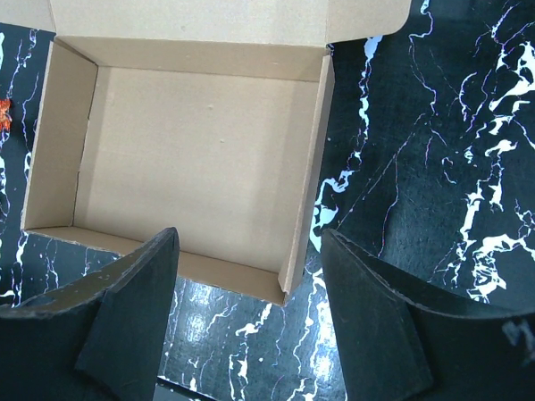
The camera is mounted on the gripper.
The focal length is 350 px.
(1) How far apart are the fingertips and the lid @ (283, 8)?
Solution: 18.7 centimeters
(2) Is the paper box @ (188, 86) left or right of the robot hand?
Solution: left
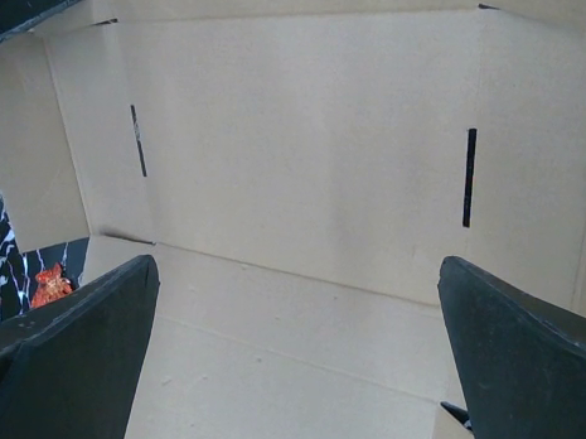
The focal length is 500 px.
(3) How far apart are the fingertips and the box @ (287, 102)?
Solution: 18.2 centimeters
